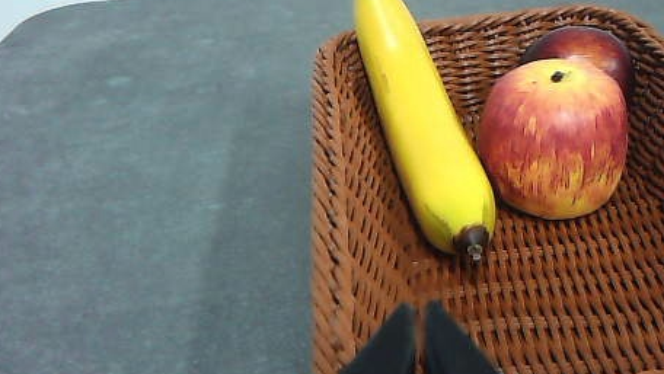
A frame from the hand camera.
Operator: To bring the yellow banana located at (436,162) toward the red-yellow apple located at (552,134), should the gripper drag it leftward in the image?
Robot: No
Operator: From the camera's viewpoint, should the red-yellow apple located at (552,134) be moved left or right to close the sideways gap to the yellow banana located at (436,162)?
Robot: Left
